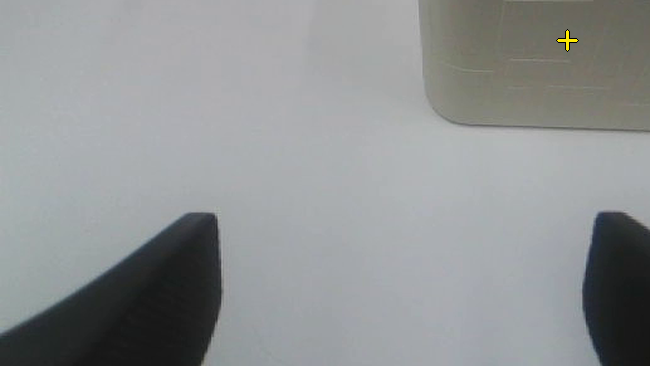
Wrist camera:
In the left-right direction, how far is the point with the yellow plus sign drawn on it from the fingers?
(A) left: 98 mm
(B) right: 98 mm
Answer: (B)
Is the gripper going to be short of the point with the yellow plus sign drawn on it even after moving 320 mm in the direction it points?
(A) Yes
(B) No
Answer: (B)
